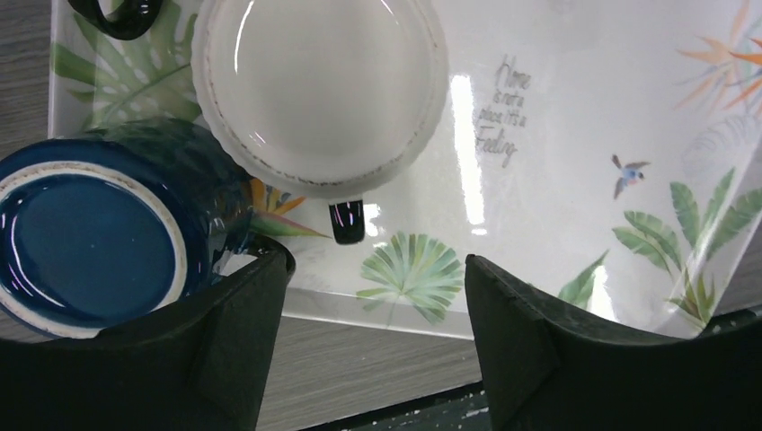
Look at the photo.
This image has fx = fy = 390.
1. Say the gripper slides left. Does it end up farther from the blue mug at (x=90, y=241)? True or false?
False
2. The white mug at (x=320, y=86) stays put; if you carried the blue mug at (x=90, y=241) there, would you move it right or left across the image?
right
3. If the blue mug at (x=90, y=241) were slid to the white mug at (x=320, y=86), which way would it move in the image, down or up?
up
